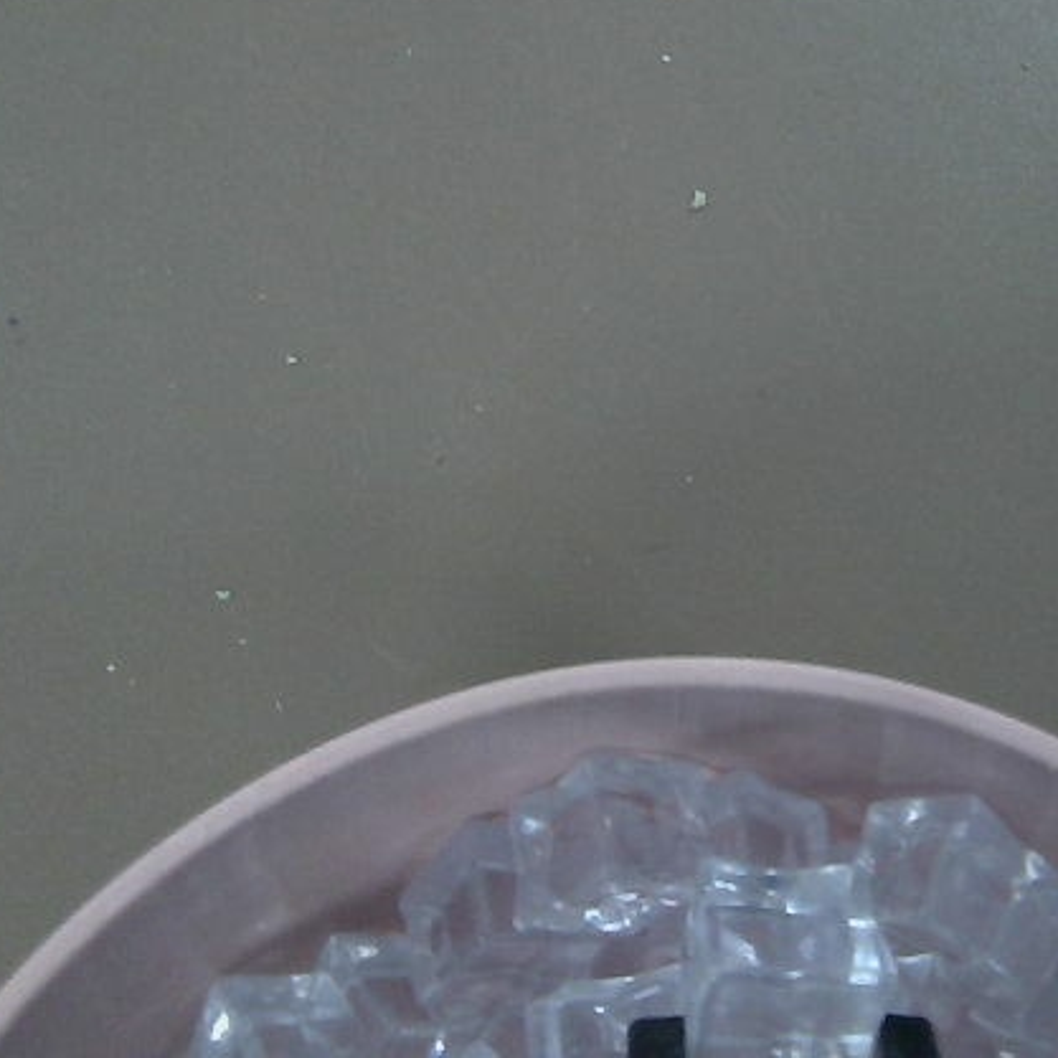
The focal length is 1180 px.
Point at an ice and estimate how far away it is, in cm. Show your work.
Location: (607, 841)
Edge pixels: (517, 838), (702, 848)
Span in the image = sqrt((702 - 517)^2 + (848 - 838)^2) = 185 px
Real span: about 2.7 cm
Depth = focal length * real span / span in the image = 1180 * 2.7 / 185 = 17.2 cm
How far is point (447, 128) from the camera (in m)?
0.260
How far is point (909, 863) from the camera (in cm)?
16.9
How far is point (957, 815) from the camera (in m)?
0.172
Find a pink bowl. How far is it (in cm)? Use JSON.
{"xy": [303, 853], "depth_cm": 17.9}
